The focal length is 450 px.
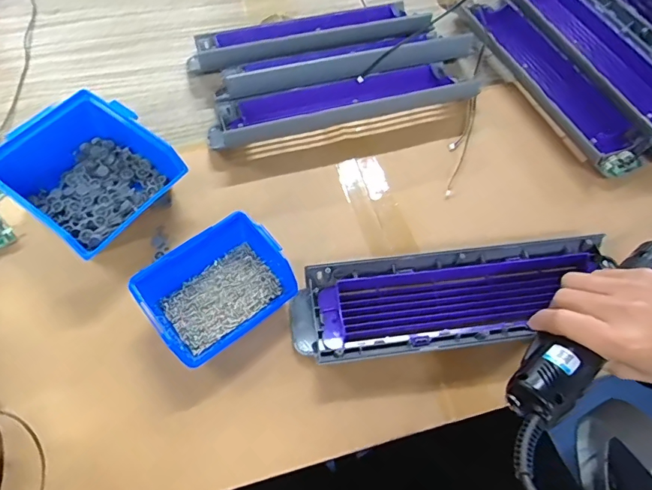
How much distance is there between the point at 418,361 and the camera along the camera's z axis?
371 millimetres

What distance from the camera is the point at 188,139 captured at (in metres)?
0.478

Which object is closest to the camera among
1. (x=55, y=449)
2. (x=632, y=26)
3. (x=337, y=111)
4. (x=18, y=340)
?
(x=55, y=449)

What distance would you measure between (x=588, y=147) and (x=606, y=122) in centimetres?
7.6

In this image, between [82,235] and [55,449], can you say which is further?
[82,235]

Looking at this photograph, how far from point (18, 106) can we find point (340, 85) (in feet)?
1.179

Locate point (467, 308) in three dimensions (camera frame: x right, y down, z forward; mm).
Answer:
(121, 54, 383)

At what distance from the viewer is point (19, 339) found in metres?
0.372

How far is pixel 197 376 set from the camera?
0.355m

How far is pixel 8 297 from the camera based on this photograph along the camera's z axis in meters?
0.390

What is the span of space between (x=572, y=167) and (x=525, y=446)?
330 millimetres

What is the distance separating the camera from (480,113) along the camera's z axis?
50.4cm

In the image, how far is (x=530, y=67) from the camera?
0.550 metres

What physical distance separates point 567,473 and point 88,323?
0.563 m

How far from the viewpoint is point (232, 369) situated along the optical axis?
0.360 metres

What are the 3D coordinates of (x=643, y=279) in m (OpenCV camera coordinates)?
(0.219, 0.024, 0.308)

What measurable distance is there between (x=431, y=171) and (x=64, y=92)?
1.382ft

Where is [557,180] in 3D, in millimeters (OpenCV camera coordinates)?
(251, -69, 483)

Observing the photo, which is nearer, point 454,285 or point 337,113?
point 454,285

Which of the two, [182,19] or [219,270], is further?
[182,19]

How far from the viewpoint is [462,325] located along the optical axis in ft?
1.227

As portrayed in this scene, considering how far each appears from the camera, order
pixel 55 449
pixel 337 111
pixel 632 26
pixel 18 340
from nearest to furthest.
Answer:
pixel 55 449 → pixel 18 340 → pixel 337 111 → pixel 632 26

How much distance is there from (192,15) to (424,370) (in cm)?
52.0
